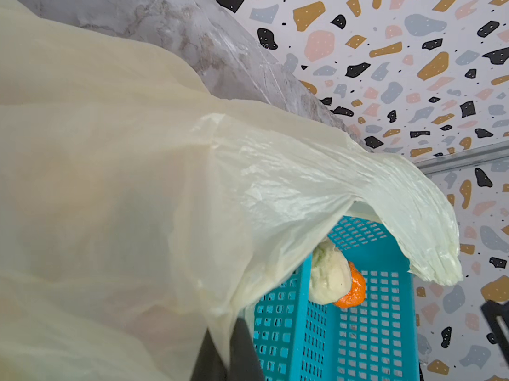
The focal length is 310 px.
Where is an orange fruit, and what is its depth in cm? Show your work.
Location: (354, 298)
Endpoints: (347, 307), (359, 272)
Span in pixels = sqrt((359 - 347)^2 + (307 - 272)^2) = 37 px
True span: about 4.9 cm
Depth = focal length * true span / span in pixels = 310 * 4.9 / 37 = 41.1 cm
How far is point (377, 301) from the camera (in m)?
0.445
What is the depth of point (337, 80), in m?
0.586
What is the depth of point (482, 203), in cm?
71.4
